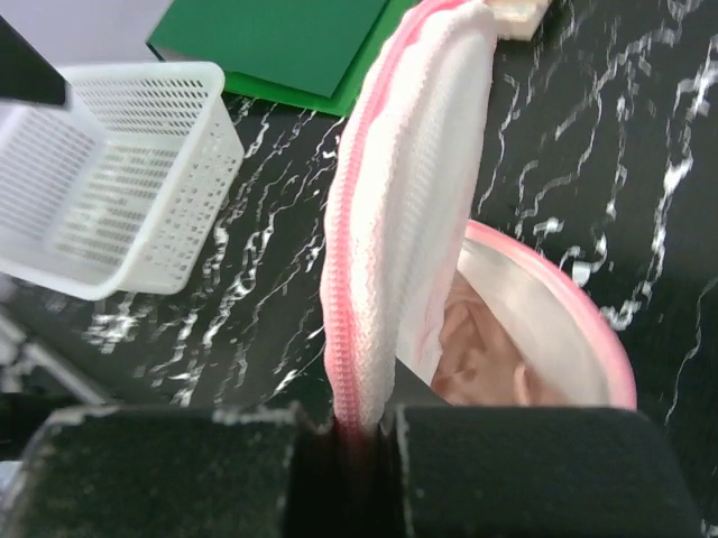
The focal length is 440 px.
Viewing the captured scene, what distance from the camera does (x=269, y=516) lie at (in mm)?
31

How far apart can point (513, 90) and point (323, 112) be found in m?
0.209

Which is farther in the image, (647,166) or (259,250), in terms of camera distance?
(259,250)

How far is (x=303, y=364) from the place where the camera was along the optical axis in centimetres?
39.9

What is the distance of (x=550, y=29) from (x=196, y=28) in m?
0.430

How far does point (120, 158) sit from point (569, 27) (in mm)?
580

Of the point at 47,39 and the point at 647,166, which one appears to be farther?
the point at 47,39

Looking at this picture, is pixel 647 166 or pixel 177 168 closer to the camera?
pixel 647 166

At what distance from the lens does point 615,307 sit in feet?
1.067

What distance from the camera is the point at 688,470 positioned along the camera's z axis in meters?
0.275

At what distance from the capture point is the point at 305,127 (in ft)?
1.685

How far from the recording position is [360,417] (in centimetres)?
7.9

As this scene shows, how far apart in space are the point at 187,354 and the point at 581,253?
0.382 meters

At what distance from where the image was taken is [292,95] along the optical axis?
0.525 m

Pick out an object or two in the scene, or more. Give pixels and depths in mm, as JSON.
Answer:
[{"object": "salmon bra", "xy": [482, 359], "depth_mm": 289}]

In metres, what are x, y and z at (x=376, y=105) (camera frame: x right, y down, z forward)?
(0.002, -0.031, 0.080)

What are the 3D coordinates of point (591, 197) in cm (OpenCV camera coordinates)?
(19.0, -6.3, 36.3)

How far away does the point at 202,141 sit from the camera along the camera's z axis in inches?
16.83
